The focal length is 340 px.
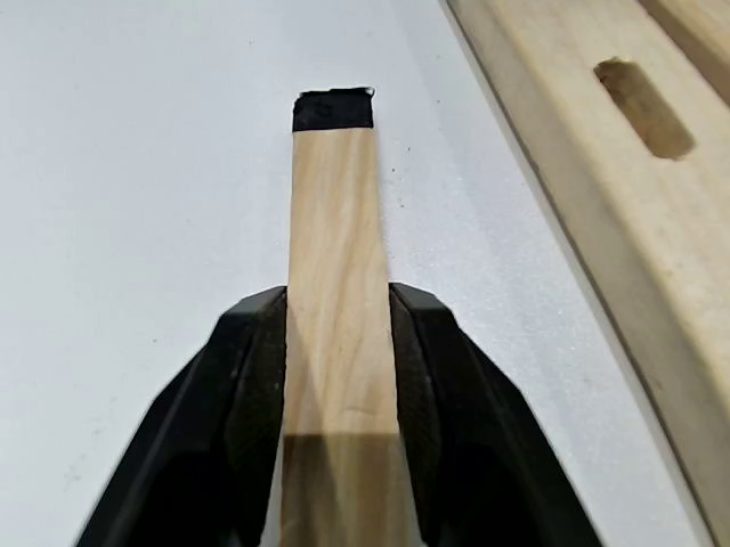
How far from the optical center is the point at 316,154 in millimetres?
109

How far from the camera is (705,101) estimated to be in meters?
0.090

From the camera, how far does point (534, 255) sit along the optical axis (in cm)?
10.6

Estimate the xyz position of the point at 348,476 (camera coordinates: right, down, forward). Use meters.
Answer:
(-0.003, 0.042, 0.077)

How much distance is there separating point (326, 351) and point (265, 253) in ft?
0.141

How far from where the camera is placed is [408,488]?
0.076 meters

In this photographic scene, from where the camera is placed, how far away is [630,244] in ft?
0.266

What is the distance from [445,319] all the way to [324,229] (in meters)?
0.045

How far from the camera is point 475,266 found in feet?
0.351

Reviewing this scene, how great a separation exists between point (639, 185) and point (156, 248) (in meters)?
0.139

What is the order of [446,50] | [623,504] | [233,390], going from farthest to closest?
1. [446,50]
2. [623,504]
3. [233,390]

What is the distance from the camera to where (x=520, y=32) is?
0.106 m

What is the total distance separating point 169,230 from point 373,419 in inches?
3.59

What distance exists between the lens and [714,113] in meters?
0.088

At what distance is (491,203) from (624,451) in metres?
0.078

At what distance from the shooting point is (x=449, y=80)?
0.131 m

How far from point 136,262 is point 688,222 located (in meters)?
0.152

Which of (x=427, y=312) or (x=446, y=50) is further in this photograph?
(x=446, y=50)

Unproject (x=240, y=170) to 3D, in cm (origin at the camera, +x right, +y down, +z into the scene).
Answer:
(-4.3, -4.2, 12.1)

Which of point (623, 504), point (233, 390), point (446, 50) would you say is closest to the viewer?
point (233, 390)

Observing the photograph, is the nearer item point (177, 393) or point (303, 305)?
point (177, 393)

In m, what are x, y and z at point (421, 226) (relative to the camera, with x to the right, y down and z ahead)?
(0.019, -0.021, 0.112)
